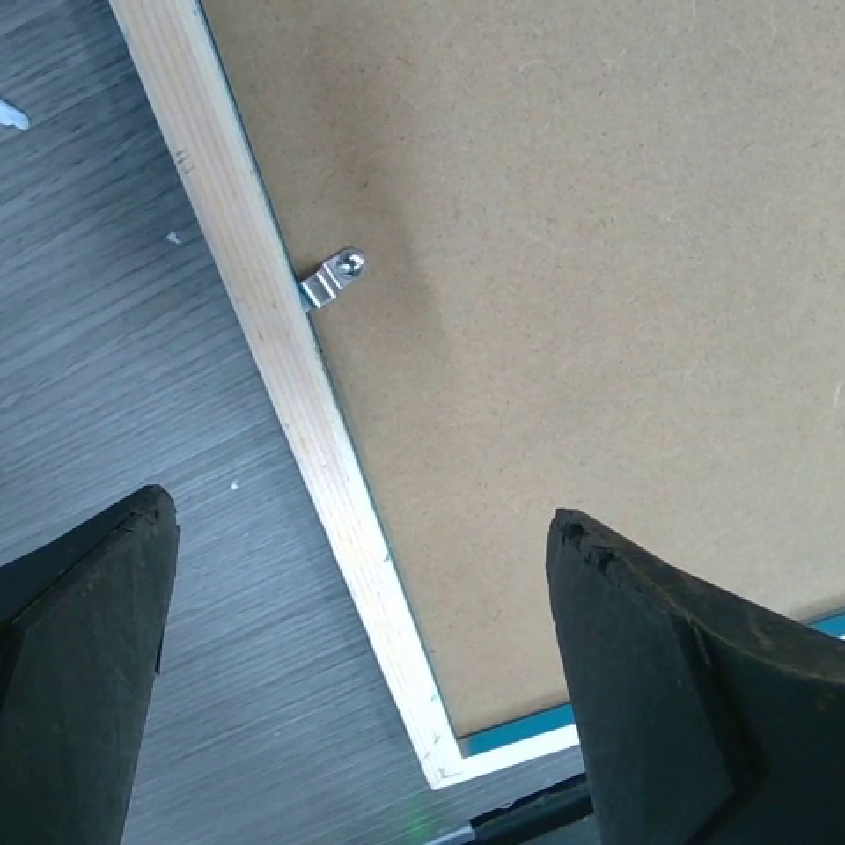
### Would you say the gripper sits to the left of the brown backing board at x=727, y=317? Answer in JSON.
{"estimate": true}

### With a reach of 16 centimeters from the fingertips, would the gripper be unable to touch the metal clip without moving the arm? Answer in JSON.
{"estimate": false}

